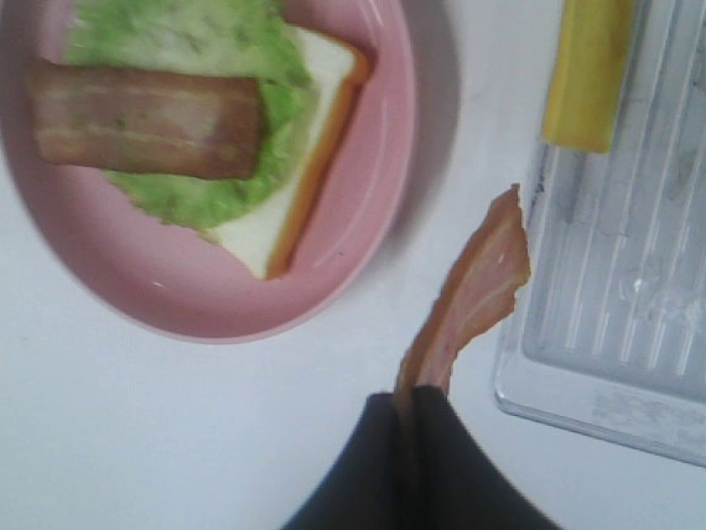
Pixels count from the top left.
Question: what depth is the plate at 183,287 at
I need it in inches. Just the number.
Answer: 12.0

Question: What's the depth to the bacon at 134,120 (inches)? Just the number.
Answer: 10.7

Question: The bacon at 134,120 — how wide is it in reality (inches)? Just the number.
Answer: 1.7

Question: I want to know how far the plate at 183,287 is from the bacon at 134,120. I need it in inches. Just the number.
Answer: 3.2

